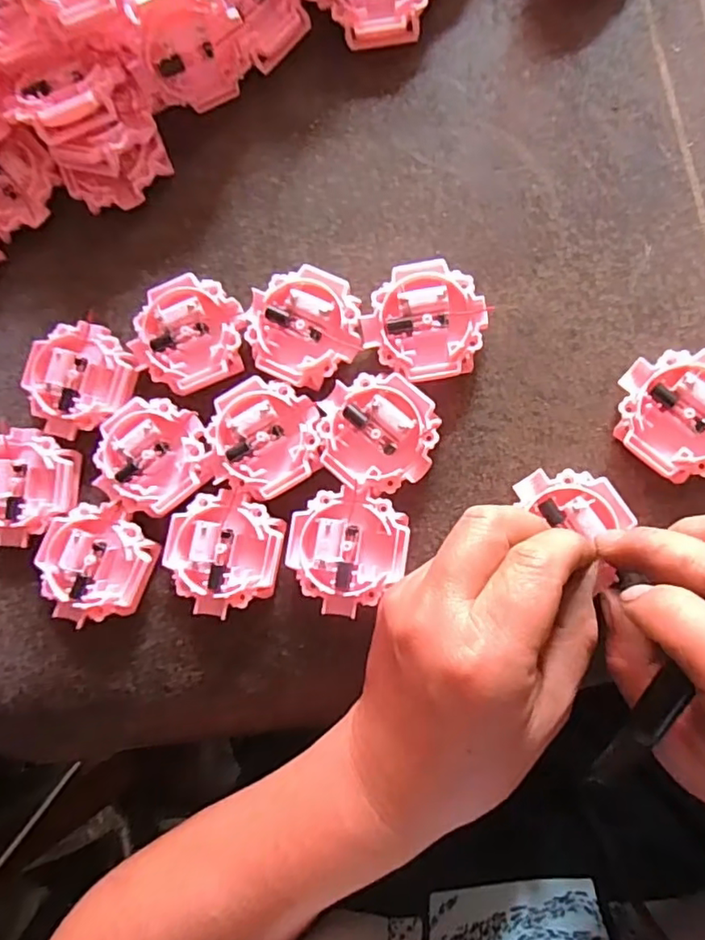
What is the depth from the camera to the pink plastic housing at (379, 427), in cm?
26.3
